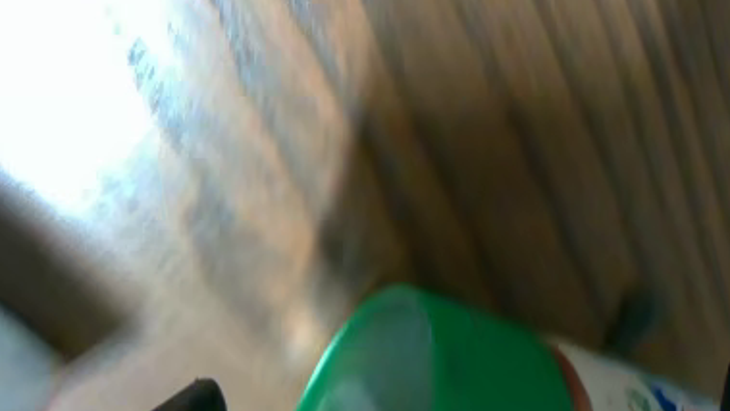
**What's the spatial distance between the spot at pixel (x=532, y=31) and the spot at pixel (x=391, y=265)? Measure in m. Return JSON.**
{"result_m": 0.050}

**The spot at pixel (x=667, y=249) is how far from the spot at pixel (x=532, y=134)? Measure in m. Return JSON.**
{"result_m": 0.040}

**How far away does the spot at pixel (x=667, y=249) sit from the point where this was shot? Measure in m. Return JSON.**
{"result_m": 0.120}

